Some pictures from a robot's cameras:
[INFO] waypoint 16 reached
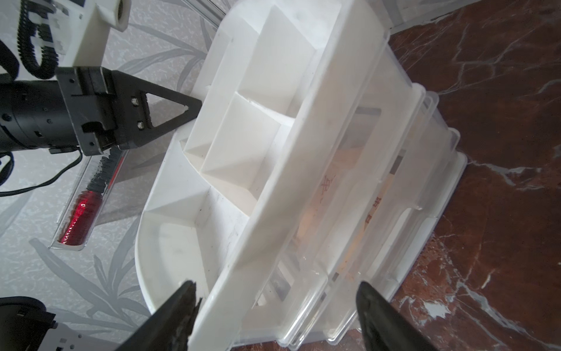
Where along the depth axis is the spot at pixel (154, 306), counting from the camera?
Roughly 6.1 inches
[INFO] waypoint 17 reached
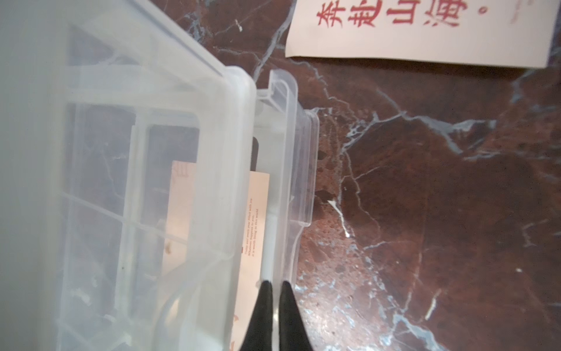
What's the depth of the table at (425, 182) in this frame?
Roughly 4.8 inches
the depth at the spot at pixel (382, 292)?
Roughly 5.2 inches
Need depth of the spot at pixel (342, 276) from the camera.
Roughly 5.5 inches
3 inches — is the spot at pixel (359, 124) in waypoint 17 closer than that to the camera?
No
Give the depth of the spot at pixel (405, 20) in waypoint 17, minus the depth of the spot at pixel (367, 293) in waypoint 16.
1.6 inches
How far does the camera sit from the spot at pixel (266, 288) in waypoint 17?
Roughly 3.4 inches
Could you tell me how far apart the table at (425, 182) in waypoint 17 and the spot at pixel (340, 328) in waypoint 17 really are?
Roughly 4.3 inches
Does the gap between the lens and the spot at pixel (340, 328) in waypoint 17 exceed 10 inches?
No
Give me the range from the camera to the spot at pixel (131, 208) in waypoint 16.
Roughly 23.1 inches
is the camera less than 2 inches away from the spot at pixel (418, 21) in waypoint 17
No
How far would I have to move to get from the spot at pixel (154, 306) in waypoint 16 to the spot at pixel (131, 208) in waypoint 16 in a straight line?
Roughly 21.4 inches
